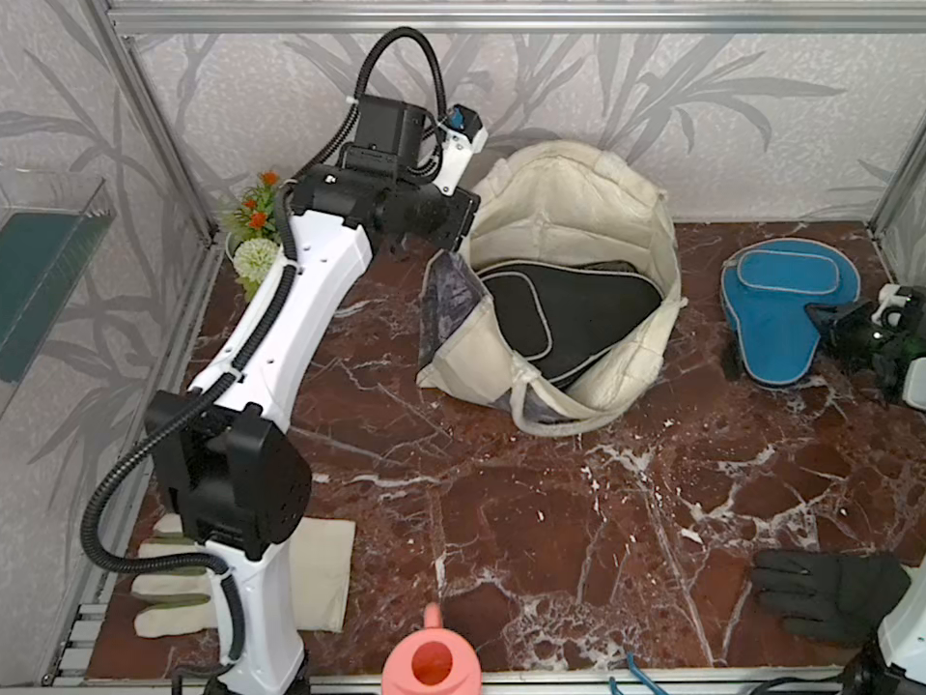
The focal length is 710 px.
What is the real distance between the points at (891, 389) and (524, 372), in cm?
43.3
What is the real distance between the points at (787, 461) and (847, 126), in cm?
54.7
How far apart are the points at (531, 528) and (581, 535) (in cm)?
6.4
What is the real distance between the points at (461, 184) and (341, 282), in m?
0.222
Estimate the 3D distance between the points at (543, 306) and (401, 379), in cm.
25.1
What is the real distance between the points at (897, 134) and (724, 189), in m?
0.277
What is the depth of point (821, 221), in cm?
125.9
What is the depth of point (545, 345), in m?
0.891
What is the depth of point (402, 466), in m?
0.952
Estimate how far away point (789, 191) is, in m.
1.236
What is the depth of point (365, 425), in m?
0.989
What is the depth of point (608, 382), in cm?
82.5
